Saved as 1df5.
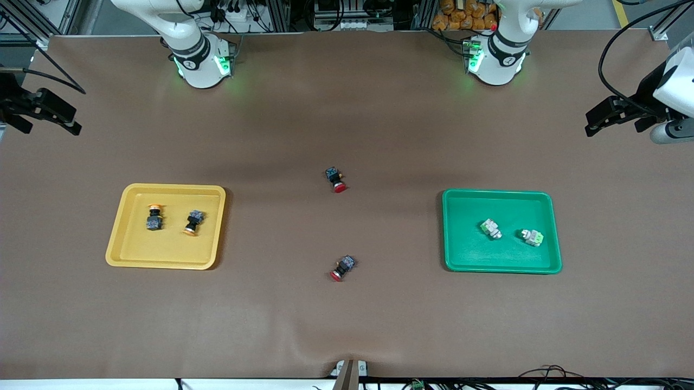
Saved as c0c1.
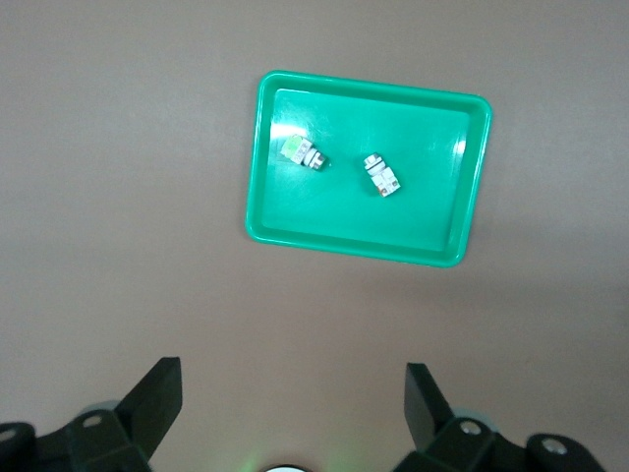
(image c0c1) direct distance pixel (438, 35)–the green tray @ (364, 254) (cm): 33
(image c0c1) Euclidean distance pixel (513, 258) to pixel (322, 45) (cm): 44
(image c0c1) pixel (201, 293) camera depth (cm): 63
